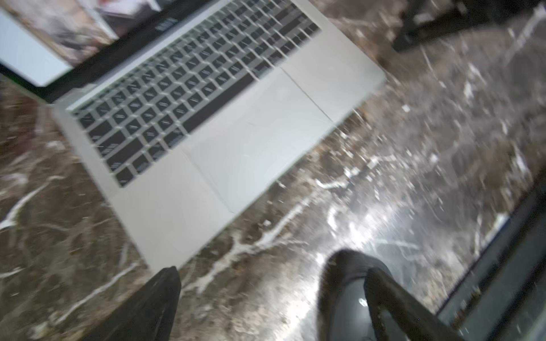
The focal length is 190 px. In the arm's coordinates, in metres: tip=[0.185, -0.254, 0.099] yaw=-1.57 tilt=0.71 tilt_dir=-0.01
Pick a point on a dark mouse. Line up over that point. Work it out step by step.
Dark mouse: at (346, 283)
Spot straight below the gripper: (269, 250)
Gap right in the image ~ 0.063 m
Gap up in the image ~ -0.020 m
Image right, in the arm's axes = (cos(yaw), sin(yaw)) = (cos(-1.57), sin(-1.57)) = (0.001, -1.000)
Image up, in the arm's axes = (-sin(yaw), cos(yaw)) = (1.000, 0.001)
Move = gap right * image right + gap up * image up = 0.063 * (0.001, -1.000) + (-0.020) * (1.000, 0.001) = (-0.020, -0.063) m
Target = tip + move = (0.185, -0.254) + (-0.020, -0.063) = (0.165, -0.317) m
Length of the move = sqrt((-0.020)**2 + (-0.063)**2) = 0.066 m
Lined up to begin with (within 0.02 m)? 0.066 >= 0.02, so no
